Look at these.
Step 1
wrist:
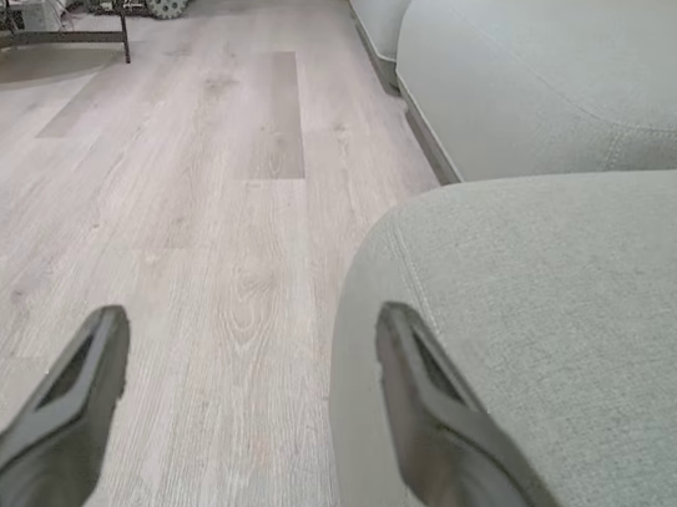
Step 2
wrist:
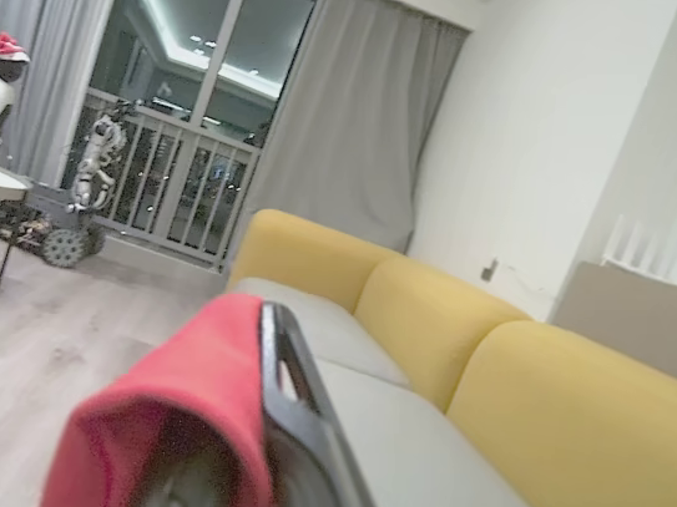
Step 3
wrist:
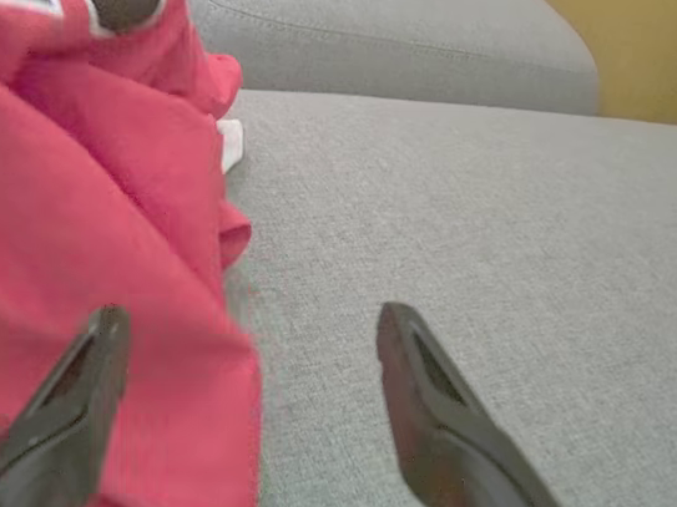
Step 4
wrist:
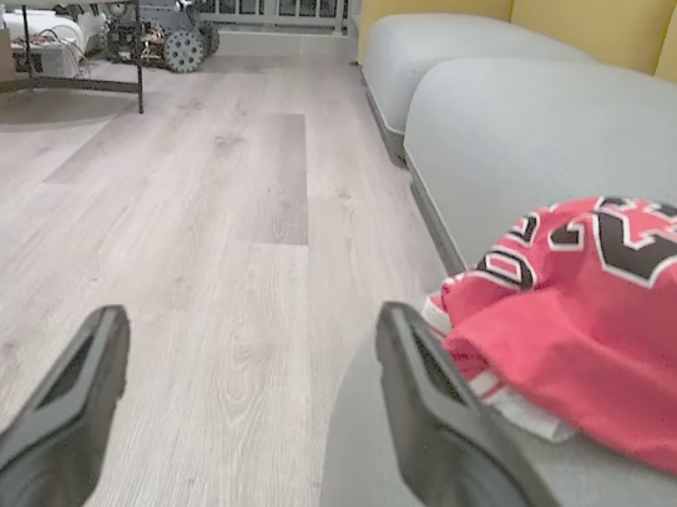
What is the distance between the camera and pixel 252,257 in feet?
4.4 feet
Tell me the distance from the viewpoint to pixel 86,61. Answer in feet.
10.7 feet
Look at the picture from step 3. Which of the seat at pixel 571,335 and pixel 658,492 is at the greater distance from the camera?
the seat at pixel 571,335
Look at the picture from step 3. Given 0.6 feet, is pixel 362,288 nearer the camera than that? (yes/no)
no
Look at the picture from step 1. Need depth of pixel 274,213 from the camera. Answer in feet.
4.2 feet
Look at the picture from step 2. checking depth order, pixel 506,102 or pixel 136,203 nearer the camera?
pixel 506,102
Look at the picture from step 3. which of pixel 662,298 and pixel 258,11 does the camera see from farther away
pixel 258,11
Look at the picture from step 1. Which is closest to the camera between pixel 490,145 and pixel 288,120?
pixel 490,145
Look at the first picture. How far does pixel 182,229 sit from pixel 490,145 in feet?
1.9 feet
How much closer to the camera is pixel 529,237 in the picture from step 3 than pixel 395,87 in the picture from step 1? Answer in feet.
5.3 feet
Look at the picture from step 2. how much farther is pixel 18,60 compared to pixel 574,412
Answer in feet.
5.5 feet
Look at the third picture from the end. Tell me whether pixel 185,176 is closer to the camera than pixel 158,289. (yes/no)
no
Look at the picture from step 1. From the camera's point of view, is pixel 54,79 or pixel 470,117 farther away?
pixel 54,79
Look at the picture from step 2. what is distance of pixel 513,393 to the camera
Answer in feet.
5.4 feet
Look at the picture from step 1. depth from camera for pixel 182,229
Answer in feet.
4.0 feet
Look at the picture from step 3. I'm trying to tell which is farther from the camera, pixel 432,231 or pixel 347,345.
pixel 432,231
